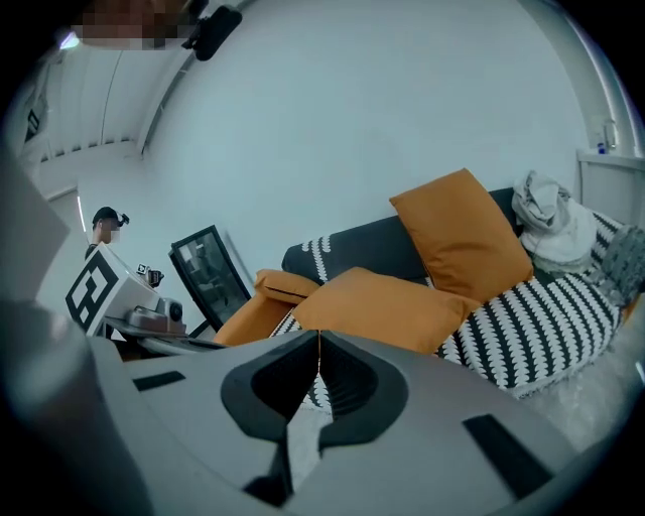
What's the straight distance from the point at (x=191, y=266) over to the point at (x=386, y=297)? Measure in meters. Digits only.
1.353
Give me the depth of the point at (x=264, y=246). Measure in meters. Digits only.
1.077
What's the z-distance of the point at (x=302, y=310) from the camera? Measure in meters. Digits only.
0.581
how far away is the point at (x=386, y=297) from the camera in this shot
Measure in meters. Digits only.
0.357
Please compare the point at (x=200, y=297) and the point at (x=338, y=199) and say which is nearer to the camera.
point at (x=338, y=199)
The point at (x=216, y=188) is how far from the point at (x=302, y=310)? Measure in meters. Digits only.
1.137
